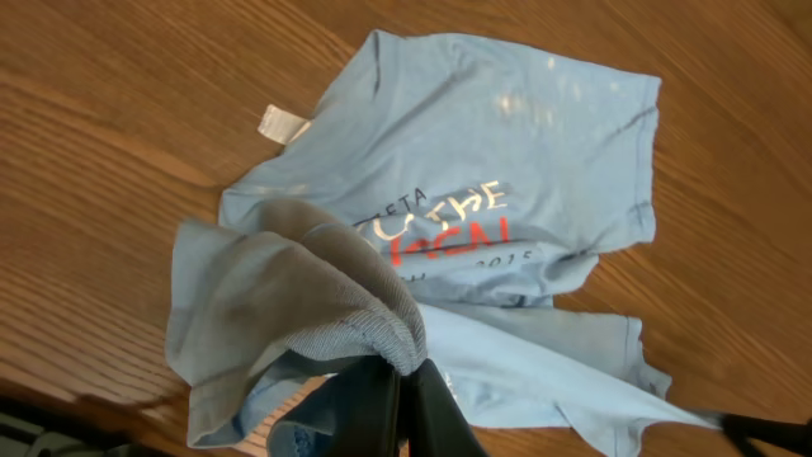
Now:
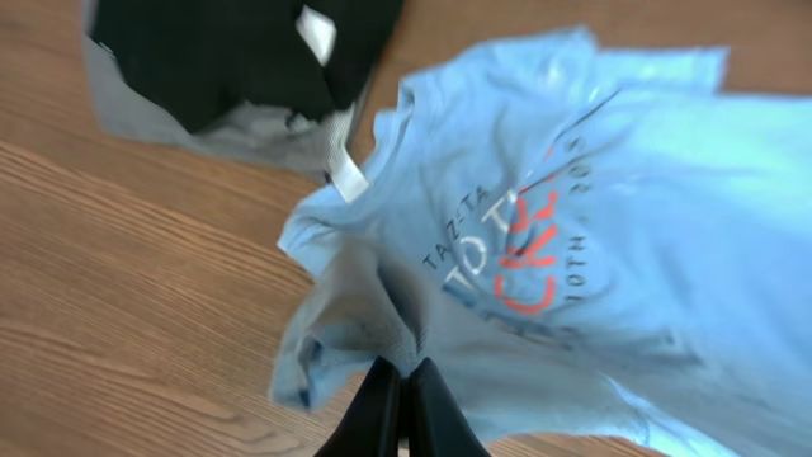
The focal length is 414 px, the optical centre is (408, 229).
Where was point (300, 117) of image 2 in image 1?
out of view
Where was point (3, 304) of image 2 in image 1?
out of view
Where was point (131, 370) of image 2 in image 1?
[71, 103]
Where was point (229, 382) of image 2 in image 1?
[218, 146]
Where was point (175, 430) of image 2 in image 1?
[128, 194]
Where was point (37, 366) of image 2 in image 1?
out of view
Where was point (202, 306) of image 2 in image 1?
[198, 48]
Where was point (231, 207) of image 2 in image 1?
out of view
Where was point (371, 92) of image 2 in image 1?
out of view
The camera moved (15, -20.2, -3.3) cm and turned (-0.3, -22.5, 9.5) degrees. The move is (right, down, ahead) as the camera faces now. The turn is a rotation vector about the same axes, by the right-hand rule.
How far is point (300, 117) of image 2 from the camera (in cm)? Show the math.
Match in image 1: out of view, so can't triangulate
Depth ≈ 33.5 cm
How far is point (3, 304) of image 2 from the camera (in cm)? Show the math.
Match in image 1: out of view, so can't triangulate
Depth ≈ 41.8 cm
